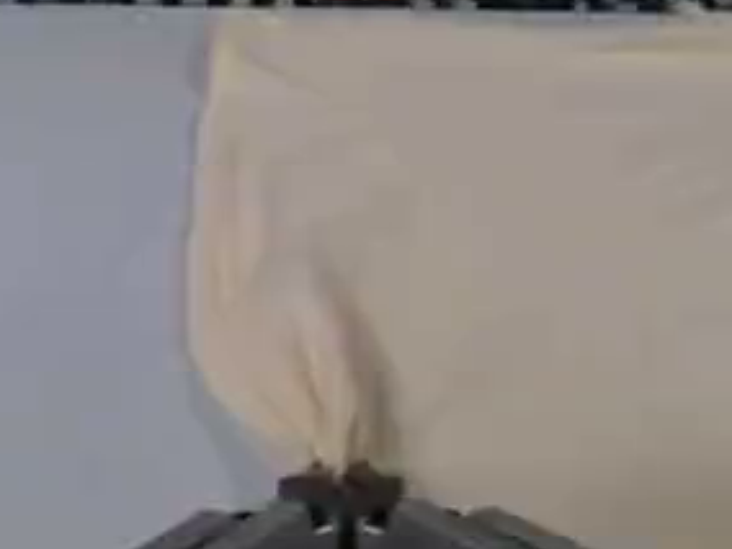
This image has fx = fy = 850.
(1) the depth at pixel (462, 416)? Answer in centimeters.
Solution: 26.8 cm.
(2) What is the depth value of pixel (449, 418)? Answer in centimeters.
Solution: Maybe 26.6 cm.
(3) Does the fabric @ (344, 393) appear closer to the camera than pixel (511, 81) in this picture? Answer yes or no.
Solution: Yes.
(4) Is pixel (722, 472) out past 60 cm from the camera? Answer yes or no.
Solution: No.
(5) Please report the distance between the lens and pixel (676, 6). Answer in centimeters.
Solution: 139.6 cm or so.
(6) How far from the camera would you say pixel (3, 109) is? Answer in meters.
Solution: The camera is 0.420 m from pixel (3, 109).
